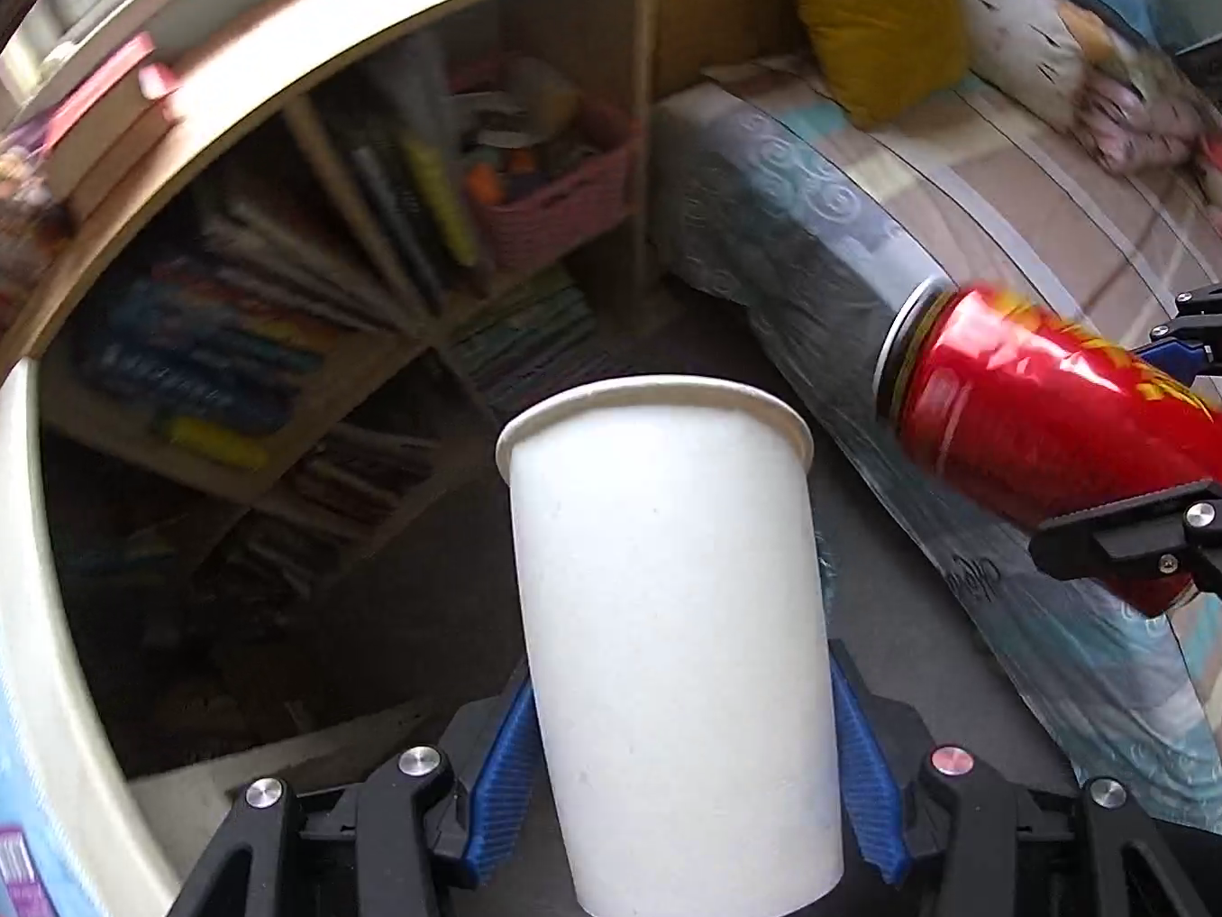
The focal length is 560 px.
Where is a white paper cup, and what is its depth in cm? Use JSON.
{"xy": [675, 645], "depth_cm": 7.0}
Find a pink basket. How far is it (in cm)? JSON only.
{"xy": [551, 196], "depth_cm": 44.1}
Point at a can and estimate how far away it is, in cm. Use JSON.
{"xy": [1045, 410], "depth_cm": 12.0}
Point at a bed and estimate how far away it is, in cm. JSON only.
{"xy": [999, 230], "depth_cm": 52.7}
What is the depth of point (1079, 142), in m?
0.621
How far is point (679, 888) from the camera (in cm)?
6.4
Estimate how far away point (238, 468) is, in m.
0.438
